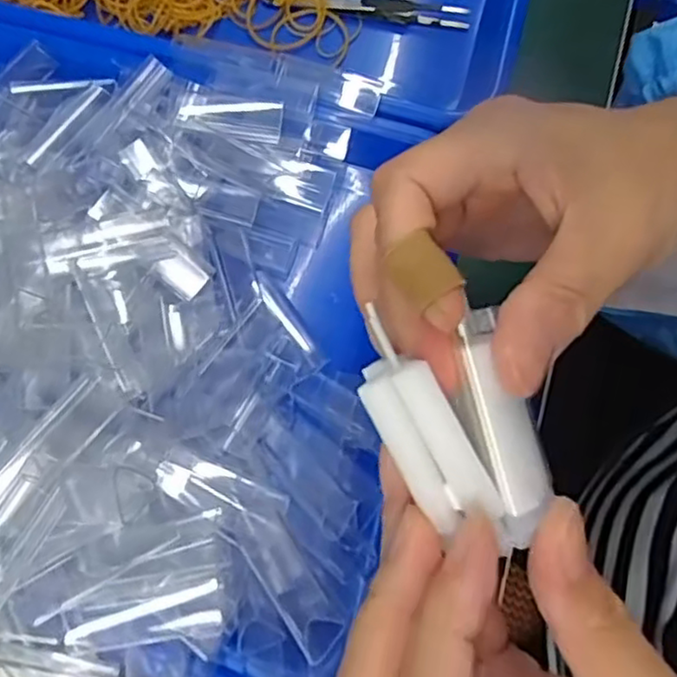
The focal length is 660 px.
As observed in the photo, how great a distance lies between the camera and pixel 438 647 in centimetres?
18.2

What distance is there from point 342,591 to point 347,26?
28.4cm

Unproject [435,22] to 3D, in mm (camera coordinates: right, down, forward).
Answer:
(54, -182, 355)

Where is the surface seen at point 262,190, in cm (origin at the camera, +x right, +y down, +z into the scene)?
(-4.0, -7.6, 31.6)

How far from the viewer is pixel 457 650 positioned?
181mm

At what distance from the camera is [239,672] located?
282mm

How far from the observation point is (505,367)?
188 millimetres

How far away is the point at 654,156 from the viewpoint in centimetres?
20.8

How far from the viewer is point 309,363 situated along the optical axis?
318 mm

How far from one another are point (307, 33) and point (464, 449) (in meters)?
0.26

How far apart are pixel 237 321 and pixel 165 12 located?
18.6 centimetres

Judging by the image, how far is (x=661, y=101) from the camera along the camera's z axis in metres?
0.23

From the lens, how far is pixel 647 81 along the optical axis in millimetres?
248

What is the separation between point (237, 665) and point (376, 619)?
0.349 ft

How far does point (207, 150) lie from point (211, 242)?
0.145 ft

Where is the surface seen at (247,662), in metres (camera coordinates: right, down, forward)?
(-0.039, 0.120, 0.283)

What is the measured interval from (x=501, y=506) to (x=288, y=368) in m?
0.14

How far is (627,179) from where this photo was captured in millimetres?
206
